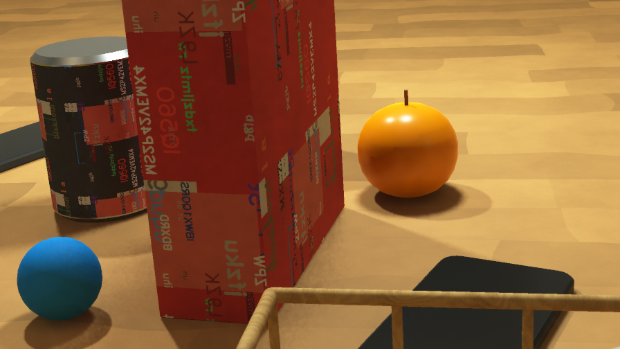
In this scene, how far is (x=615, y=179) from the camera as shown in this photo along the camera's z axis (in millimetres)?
648

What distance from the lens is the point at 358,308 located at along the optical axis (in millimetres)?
492

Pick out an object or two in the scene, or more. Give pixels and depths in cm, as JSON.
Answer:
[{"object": "ball", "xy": [59, 278], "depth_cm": 47.6}, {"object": "can", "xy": [89, 129], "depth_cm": 60.4}]

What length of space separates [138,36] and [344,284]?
0.174m

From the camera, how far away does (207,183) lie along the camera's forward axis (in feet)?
1.513

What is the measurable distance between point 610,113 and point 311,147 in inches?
14.03

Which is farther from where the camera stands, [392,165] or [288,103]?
[392,165]

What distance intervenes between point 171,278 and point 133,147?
0.521 feet

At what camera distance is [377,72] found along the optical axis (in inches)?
38.89

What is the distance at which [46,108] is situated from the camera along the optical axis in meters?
0.609

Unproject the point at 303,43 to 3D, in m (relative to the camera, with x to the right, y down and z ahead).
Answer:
(-0.004, -0.071, 0.522)

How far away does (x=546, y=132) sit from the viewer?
758 mm

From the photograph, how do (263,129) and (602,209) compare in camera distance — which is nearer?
(263,129)

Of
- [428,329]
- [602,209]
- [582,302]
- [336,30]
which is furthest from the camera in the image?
[336,30]

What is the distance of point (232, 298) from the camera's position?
479 millimetres

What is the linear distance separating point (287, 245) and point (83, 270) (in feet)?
0.344

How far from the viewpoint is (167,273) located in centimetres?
48.4

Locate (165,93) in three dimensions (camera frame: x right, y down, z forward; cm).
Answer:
(-6.8, -3.8, 45.1)
